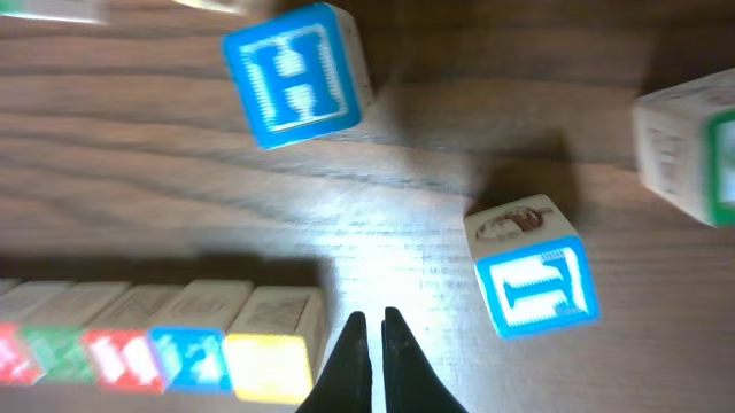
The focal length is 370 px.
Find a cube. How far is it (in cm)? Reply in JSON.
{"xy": [685, 114], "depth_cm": 9.3}
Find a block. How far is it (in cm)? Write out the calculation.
Position in the image: (526, 250)
Endpoints: (513, 202), (549, 329)
Apparent size = sqrt((549 - 513)^2 + (329 - 202)^2) = 132 px
Real size ≈ 4.1 cm
Distance = focal length * real size / apparent size = 370 * 4.1 / 132 = 11.5 cm
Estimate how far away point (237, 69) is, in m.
0.096
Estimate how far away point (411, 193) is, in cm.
13.5
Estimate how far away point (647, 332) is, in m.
0.144
